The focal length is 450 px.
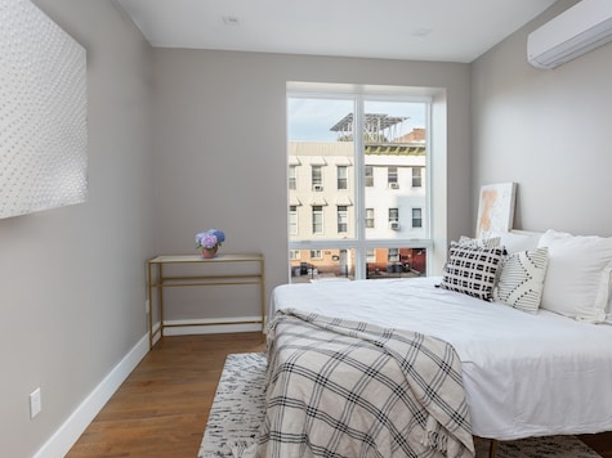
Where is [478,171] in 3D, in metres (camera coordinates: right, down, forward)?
(1.69, -0.56, 4.37)

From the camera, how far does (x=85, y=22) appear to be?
2.67m

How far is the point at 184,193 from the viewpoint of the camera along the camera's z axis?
14.1 feet

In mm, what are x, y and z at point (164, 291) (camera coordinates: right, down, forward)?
(-1324, 589, 4315)

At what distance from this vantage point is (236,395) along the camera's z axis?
113 inches

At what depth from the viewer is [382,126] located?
4.77 m

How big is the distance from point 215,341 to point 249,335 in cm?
33

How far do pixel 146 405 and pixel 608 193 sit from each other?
10.2ft

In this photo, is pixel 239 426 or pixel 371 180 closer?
pixel 239 426

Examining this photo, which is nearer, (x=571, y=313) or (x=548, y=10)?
(x=571, y=313)

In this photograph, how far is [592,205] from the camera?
111 inches

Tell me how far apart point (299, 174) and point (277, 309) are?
2.24 metres

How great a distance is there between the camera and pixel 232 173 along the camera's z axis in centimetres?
433

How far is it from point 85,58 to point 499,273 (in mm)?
2689

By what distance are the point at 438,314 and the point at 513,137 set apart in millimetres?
2119

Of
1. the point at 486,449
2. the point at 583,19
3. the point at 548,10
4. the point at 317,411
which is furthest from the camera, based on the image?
the point at 548,10

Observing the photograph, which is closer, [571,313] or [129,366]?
[571,313]

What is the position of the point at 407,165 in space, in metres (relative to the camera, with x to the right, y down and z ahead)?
(1.10, -0.68, 4.82)

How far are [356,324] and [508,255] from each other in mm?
1412

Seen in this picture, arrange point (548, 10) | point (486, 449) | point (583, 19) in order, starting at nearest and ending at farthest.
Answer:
point (486, 449) → point (583, 19) → point (548, 10)

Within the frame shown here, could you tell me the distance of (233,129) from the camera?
431cm

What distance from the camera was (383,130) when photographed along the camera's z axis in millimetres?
4773

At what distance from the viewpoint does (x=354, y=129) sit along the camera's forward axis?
4718 mm
